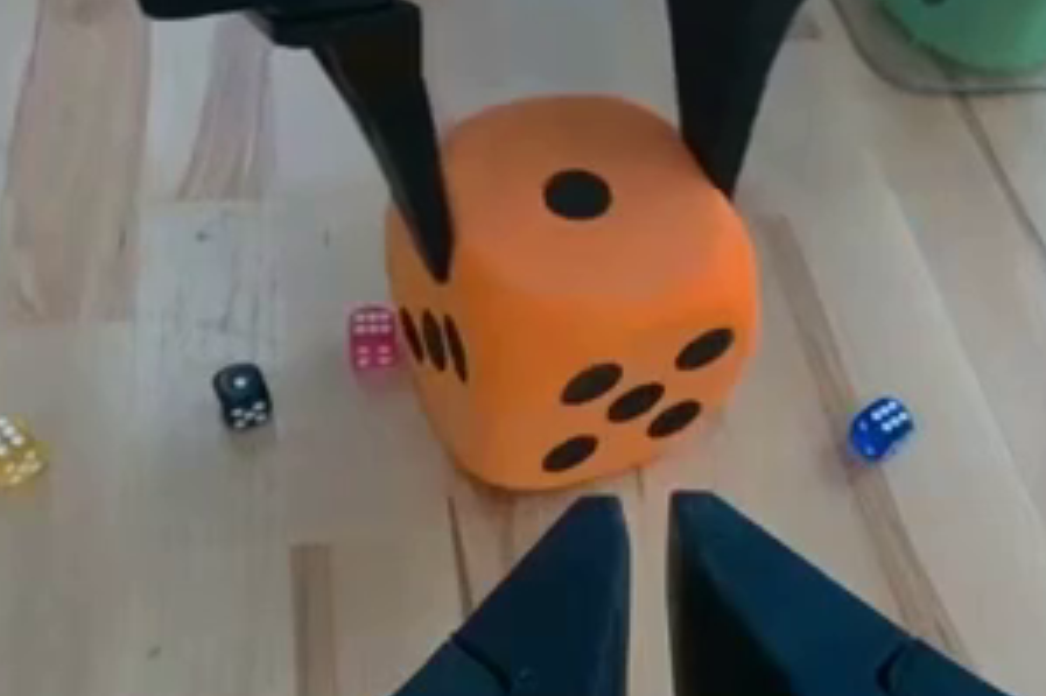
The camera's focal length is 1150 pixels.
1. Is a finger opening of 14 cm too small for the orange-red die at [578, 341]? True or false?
False.
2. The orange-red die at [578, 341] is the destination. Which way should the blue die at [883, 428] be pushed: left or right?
Left.
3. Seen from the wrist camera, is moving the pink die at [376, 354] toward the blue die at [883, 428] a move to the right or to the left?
Right.
